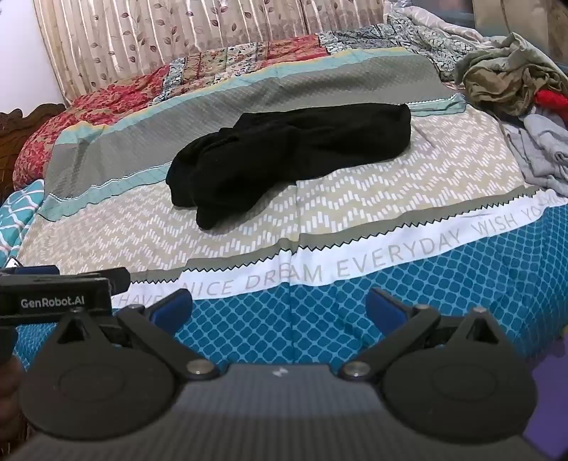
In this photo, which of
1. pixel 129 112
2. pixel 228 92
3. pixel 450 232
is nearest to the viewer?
pixel 450 232

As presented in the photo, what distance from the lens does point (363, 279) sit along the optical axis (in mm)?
219

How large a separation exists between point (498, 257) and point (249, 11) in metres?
1.40

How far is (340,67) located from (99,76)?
136.3 centimetres

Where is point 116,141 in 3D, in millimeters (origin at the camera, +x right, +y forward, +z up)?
(-518, 693, 285)

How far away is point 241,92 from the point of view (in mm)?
636

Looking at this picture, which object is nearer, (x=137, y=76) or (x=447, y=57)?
(x=447, y=57)

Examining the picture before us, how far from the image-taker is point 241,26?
1.02 m

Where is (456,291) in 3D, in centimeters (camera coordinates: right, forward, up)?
(14.8, 18.1, -5.1)

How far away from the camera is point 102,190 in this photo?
0.58 metres

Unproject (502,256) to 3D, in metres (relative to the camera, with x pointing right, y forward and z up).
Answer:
(0.210, 0.183, -0.024)

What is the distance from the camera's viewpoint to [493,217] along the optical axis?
0.708ft

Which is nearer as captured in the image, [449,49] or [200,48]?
[449,49]

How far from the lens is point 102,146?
695 mm

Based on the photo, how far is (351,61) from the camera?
59.3 cm

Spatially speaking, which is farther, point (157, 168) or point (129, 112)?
point (129, 112)

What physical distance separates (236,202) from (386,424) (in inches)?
12.98

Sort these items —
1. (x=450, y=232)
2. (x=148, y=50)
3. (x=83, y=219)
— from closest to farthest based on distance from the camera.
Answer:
(x=450, y=232)
(x=83, y=219)
(x=148, y=50)

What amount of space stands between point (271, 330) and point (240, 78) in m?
0.69

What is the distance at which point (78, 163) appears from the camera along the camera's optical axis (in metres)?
0.69

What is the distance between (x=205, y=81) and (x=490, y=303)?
993 millimetres

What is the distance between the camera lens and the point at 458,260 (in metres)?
0.20

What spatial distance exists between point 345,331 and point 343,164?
0.24 meters
